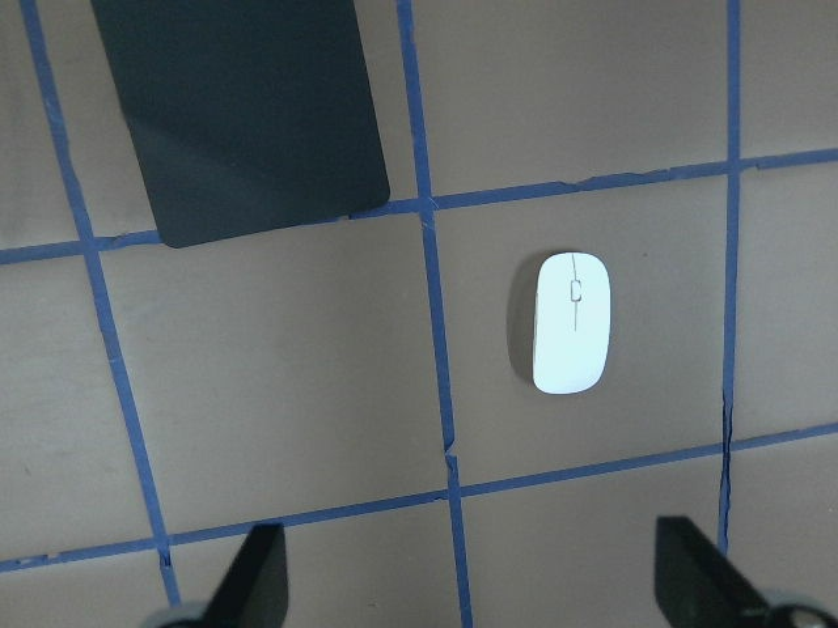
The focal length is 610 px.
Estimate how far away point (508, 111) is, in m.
0.436
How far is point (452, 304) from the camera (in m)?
0.467
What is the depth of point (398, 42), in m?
0.415
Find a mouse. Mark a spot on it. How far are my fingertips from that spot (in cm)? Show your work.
Where the fingertips would meet: pixel (466, 533), depth ≈ 16.0 cm
Mouse: pixel (571, 339), depth ≈ 46.3 cm
Ahead = object depth − fingertip depth = 46.3 − 16.0 = 30.3 cm
Right of the fingertips ≈ 10.2 cm
Down from the fingertips ≈ -3.8 cm
Straight-line distance = √(ahead² + right² + down²) = √(30.3² + 10.2² + (-3.8)²) = 32.2 cm
